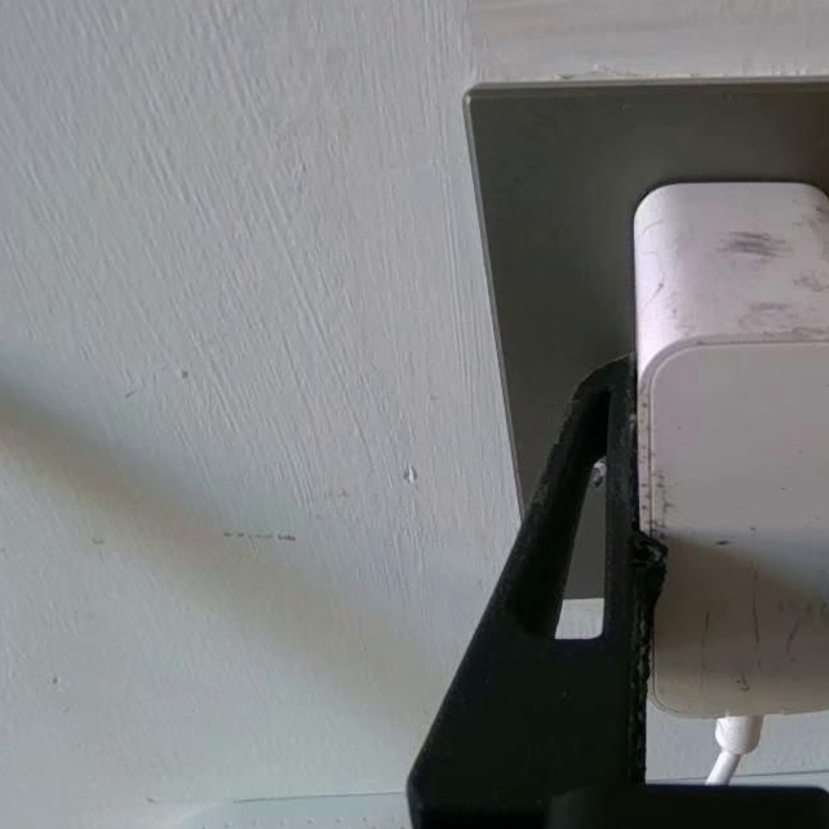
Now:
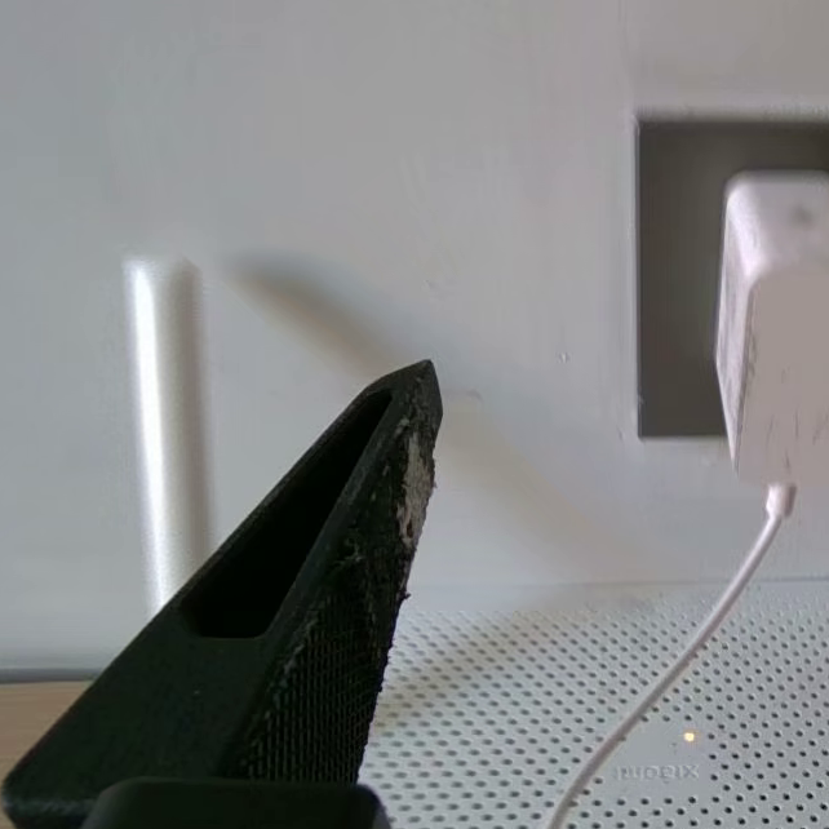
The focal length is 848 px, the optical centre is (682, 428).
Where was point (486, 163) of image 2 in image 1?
[241, 178]
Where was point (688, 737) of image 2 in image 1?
out of view
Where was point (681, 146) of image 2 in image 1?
[549, 138]
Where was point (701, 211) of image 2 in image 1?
[599, 250]
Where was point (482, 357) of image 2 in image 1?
[283, 480]
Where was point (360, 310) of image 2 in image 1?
[82, 416]
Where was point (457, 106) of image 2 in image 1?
[183, 84]
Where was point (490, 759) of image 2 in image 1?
out of view
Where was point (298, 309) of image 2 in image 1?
out of view
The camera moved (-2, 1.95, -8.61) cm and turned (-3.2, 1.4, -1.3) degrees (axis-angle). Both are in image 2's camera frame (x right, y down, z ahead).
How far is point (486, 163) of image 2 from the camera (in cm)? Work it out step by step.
Match in image 1: (241, 178)
Lens distortion: small
With the camera's turn undone = (241, 178) rotated by (3.2, -1.4, 1.3) degrees = (212, 111)
Disparity in x = 212 - 486 = -274 px
Pixels from centre = 212 - 682 = -470 px
Depth = (focal length * move right - pixels from centre * move ahead) / disparity = (848 * (-2) - (-470) * (-8.61)) / (-274) = (-1696 - 4046.7) / (-274) = -5742.7 / (-274) = 21.0 cm
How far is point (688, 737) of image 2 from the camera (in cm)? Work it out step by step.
Match in image 1: out of view, so can't triangulate
Depth by eye ≈ 26.4 cm
